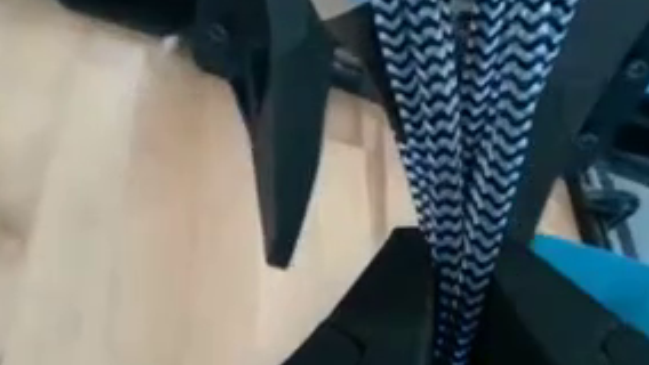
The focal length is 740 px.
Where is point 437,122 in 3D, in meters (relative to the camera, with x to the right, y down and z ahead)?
(0.014, -0.007, 0.088)

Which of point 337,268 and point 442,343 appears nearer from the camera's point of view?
point 442,343

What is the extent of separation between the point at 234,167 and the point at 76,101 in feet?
0.38

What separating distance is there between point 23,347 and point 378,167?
0.31 metres

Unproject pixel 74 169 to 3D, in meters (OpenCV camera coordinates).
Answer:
(-0.157, -0.009, 0.483)

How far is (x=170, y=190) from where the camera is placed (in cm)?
51.0

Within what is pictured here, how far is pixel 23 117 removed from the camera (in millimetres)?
486

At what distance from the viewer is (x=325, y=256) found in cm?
54.4

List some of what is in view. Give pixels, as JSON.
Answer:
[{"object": "braided cable", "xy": [462, 28]}]

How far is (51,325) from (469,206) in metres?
0.38

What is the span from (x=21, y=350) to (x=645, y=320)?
0.44 m

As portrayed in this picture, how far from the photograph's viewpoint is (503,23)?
8.4 centimetres

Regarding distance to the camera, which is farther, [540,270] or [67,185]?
[67,185]

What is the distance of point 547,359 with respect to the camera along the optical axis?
70 millimetres

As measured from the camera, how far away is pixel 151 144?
52.3cm

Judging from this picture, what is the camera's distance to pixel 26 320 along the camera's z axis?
42.2 cm

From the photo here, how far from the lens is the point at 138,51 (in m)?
0.56

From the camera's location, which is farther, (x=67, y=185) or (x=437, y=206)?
(x=67, y=185)
